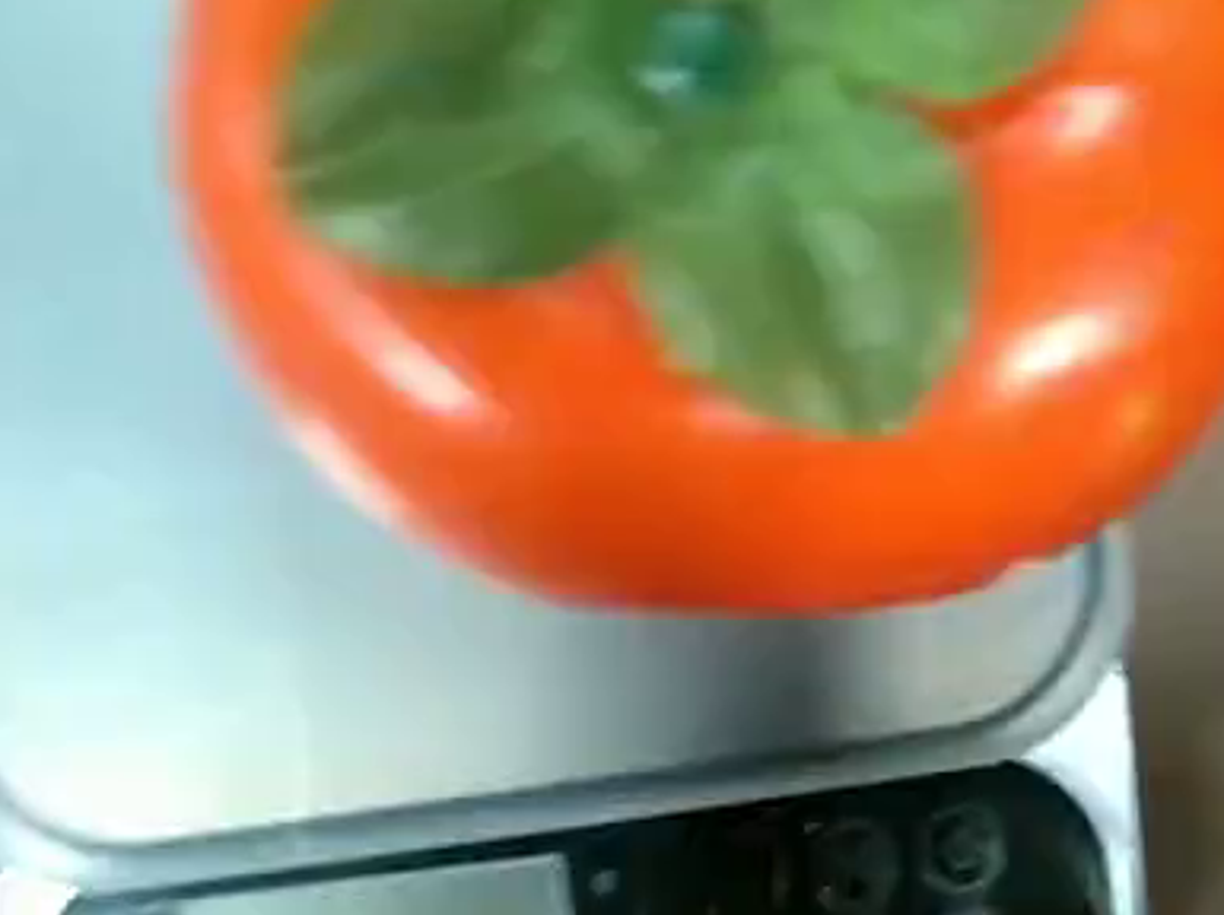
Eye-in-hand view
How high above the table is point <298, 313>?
100 millimetres
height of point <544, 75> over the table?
105 millimetres
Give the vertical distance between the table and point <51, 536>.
36 millimetres
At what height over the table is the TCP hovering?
26 millimetres
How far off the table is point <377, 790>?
35 millimetres
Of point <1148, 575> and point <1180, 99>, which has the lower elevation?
point <1148, 575>
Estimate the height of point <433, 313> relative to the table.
101 millimetres
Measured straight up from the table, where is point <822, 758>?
35 millimetres
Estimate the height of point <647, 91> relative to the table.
104 millimetres
